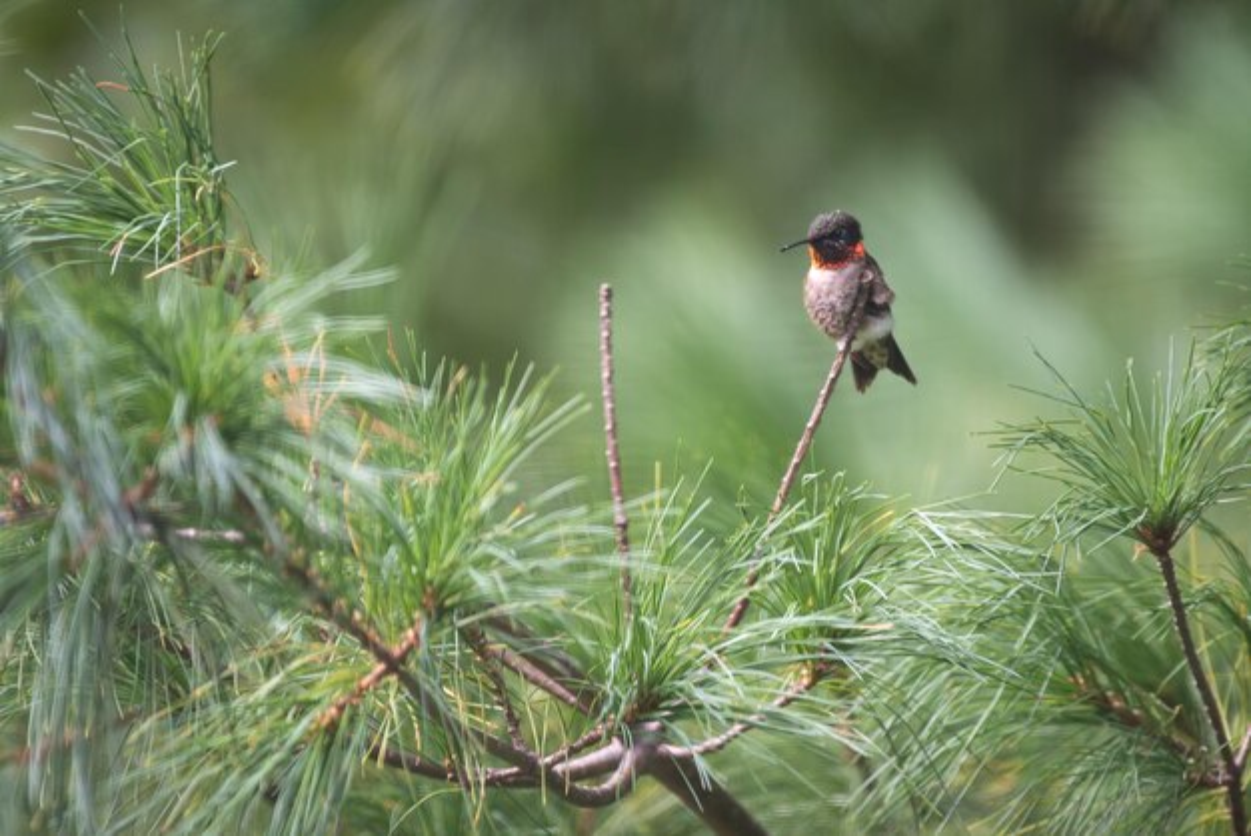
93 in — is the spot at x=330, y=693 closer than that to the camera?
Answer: Yes.
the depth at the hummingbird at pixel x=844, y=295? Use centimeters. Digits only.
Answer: 118.4
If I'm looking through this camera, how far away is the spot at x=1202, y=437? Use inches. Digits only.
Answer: 42.7
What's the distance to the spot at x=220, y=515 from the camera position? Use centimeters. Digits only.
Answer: 94.3
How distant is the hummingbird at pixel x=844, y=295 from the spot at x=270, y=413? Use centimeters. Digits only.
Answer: 31.8
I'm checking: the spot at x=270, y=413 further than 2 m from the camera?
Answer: No.
